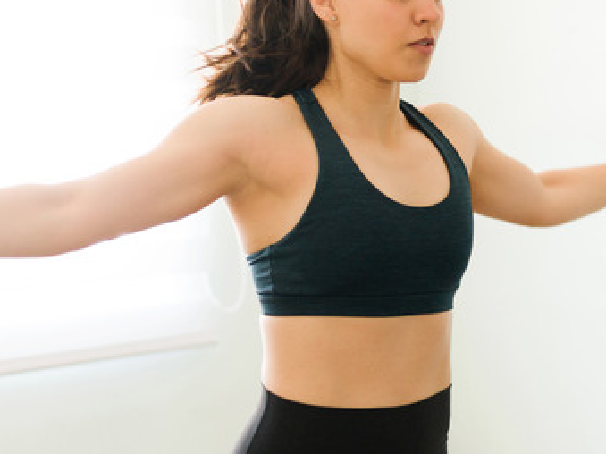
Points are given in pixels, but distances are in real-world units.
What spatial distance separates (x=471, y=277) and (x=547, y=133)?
21.8 inches

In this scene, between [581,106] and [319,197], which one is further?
[581,106]

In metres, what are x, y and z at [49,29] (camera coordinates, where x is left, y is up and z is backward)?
(0.62, 0.48, -2.71)

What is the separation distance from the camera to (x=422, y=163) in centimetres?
147

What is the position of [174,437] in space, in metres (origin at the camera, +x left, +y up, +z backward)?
(0.34, -0.56, -2.91)

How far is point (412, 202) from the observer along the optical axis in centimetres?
139

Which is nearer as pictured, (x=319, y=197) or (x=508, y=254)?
(x=319, y=197)

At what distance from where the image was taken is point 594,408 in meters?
2.56

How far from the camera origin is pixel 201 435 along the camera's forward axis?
2947 millimetres

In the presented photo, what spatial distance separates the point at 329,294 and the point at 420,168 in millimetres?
227

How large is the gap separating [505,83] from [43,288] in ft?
4.19

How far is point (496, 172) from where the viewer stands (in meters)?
1.66

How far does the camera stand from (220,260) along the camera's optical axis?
117 inches

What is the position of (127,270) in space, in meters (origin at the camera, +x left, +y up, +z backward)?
(0.44, -0.11, -2.79)

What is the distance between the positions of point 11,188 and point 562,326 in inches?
68.8

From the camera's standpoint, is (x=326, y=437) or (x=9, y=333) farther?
(x=9, y=333)

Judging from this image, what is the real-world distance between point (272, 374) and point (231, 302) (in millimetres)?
1564

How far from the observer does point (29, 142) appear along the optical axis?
267 centimetres

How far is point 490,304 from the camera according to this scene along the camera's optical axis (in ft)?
9.73

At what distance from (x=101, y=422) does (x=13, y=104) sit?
0.83m

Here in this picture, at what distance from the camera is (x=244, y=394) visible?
302 centimetres

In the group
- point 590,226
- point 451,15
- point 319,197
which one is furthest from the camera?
point 451,15

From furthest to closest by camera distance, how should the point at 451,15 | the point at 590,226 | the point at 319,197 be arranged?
the point at 451,15 > the point at 590,226 > the point at 319,197
